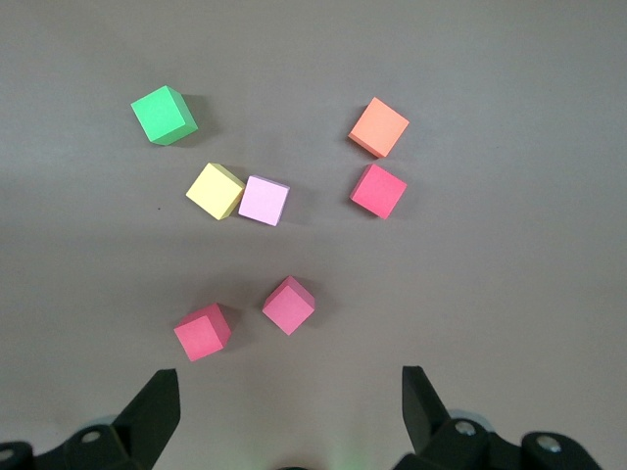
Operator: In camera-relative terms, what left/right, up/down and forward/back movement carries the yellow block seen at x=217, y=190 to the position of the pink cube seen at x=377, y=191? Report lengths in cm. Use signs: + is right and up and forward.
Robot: (23.7, -0.2, -0.3)
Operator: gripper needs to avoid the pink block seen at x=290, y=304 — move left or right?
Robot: right
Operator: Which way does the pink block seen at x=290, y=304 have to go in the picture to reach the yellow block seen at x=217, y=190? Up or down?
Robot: up
